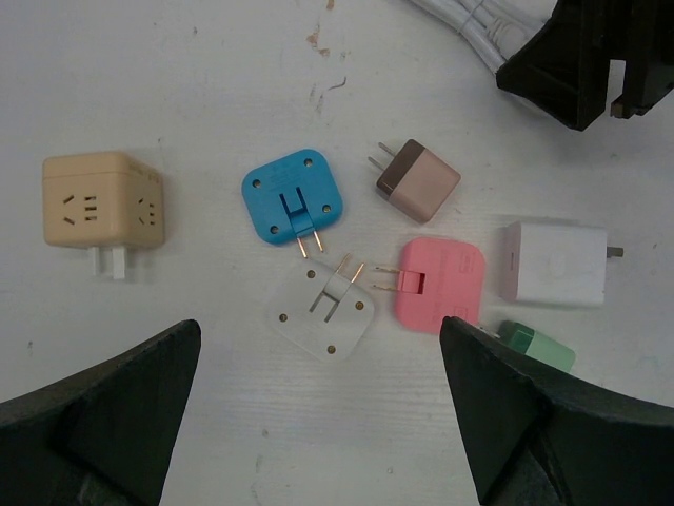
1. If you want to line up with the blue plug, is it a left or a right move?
left
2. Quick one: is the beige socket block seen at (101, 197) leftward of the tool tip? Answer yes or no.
yes
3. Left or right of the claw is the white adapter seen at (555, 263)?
right
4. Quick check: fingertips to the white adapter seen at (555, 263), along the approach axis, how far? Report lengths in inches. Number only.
3.5
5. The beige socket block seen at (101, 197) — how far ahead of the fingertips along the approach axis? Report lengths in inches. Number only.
4.6
